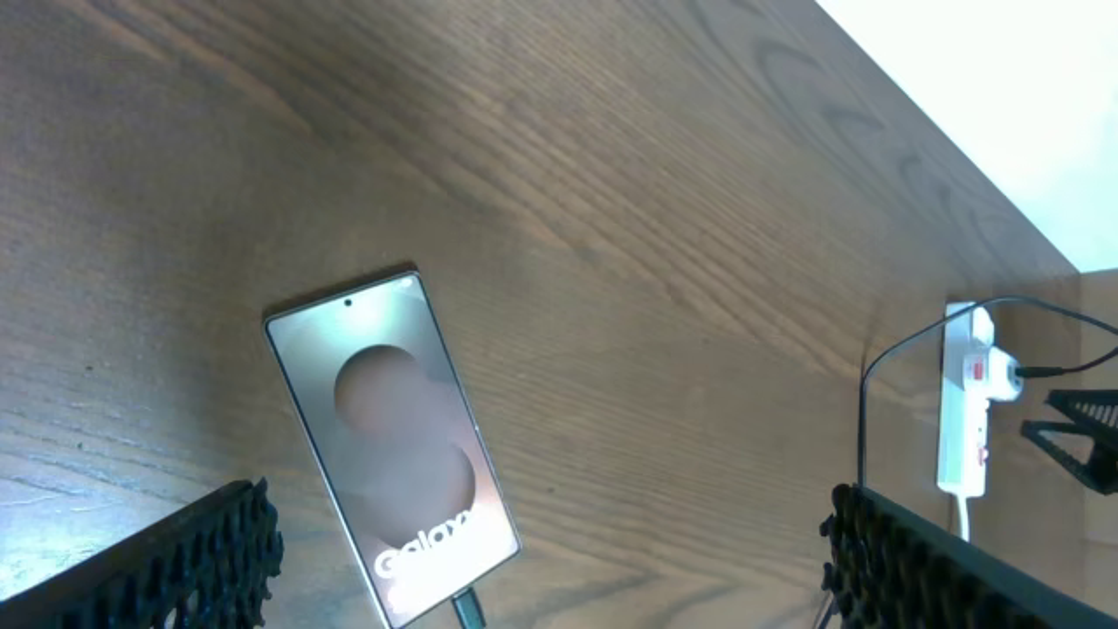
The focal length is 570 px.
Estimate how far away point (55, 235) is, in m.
0.222
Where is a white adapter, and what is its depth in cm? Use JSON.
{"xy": [980, 367], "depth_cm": 57.2}
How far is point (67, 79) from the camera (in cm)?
22.9
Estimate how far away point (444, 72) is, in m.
0.323
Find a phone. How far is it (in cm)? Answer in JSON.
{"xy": [358, 348], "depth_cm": 27.5}
